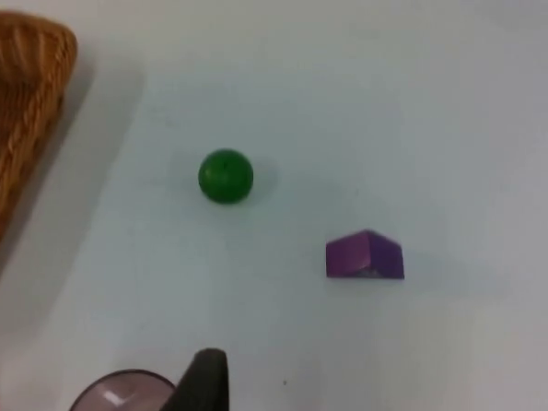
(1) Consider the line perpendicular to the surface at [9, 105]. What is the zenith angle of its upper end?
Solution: about 2 deg
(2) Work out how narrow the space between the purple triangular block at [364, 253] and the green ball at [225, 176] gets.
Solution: about 7 cm
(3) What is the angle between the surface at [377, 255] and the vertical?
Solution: about 45 deg
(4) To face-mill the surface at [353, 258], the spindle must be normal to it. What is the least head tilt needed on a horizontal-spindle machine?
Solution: about 37 deg
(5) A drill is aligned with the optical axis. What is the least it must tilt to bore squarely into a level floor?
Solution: about 30 deg
